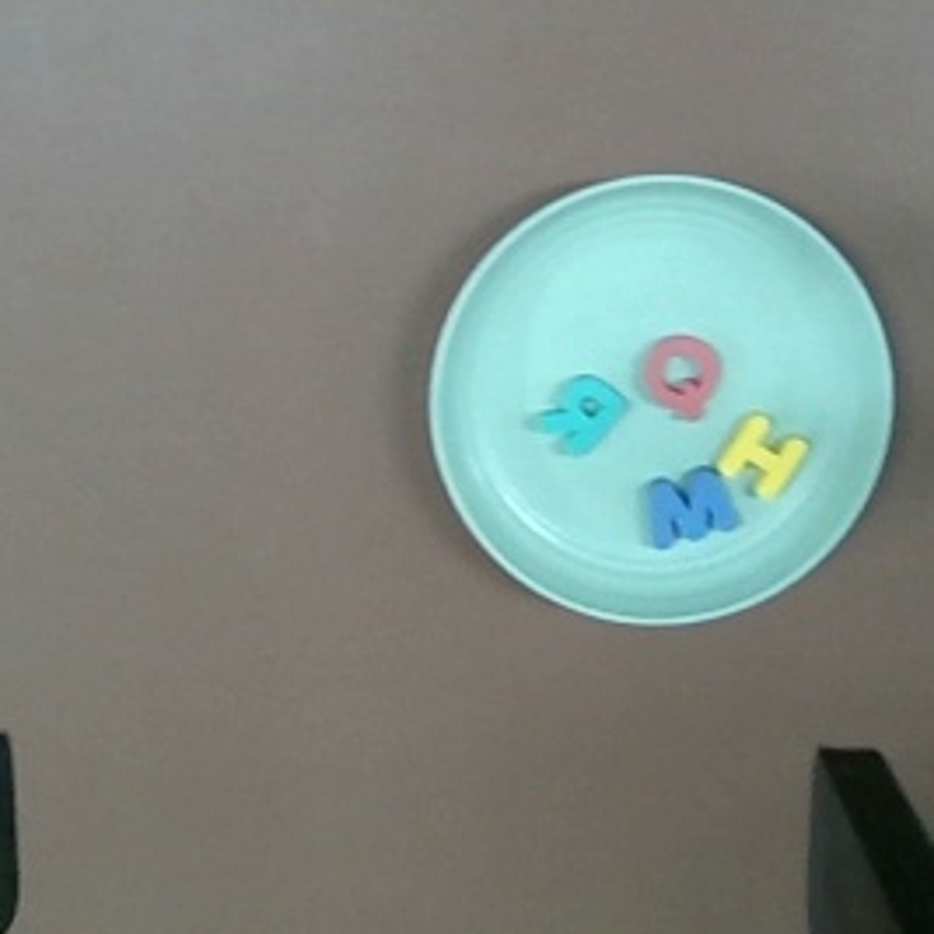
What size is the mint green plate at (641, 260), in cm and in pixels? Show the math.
Real size ≈ 19.8 cm
Edge pixels: (432, 400), (890, 400)
Size in the image = 890 - 432 = 458 px
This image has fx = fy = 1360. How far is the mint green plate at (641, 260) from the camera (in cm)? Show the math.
Depth = focal length × real size / size in the image = 1360 × 19.8 / 458 = 58.8 cm
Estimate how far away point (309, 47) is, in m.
0.59
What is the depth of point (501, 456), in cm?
60.7
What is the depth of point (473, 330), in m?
0.59
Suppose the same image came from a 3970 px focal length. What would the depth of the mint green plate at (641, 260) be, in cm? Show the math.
Depth = focal length × real size / size in the image = 3970 × 19.8 / 458 = 171.6 cm
